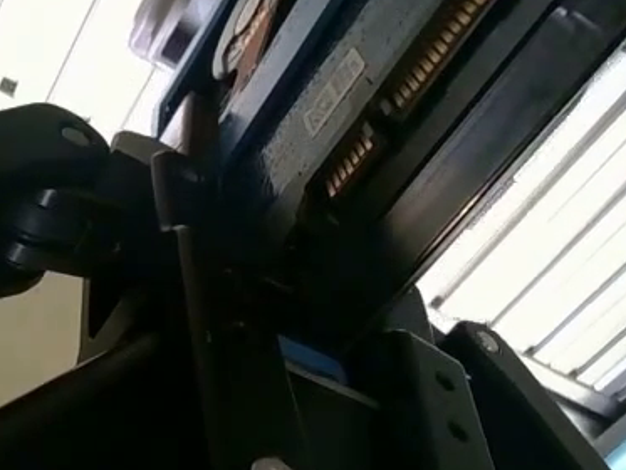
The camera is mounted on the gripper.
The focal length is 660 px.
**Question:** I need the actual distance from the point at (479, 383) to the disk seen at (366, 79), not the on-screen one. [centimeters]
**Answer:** 5.3 cm

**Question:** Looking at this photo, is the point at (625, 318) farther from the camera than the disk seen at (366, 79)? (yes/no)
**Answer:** Yes

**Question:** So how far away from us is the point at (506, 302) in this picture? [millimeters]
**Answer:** 429 mm

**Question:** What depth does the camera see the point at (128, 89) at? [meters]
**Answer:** 0.325 m

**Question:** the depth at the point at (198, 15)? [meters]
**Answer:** 0.300 m

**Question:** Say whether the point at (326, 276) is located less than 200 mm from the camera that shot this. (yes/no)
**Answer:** Yes

